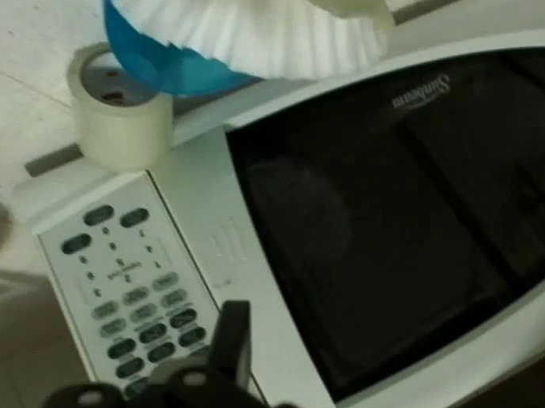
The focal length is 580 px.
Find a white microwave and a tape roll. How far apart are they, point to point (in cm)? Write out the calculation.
White microwave: pixel (291, 323), depth ~ 30.9 cm
Tape roll: pixel (121, 121), depth ~ 31.8 cm
Gap in the image plane ~ 14.4 cm
Depth gap = 31.8 - 30.9 = 0.9 cm
Distance = sqrt(gap in the image plane**2 + depth gap**2) = sqrt(14.4**2 + 0.9**2) = 14.4 cm
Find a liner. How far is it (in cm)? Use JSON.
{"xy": [268, 35], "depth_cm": 26.2}
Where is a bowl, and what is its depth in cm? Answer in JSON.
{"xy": [161, 62], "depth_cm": 31.0}
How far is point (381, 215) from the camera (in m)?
0.368
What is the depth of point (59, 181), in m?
0.360
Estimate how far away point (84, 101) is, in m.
0.310
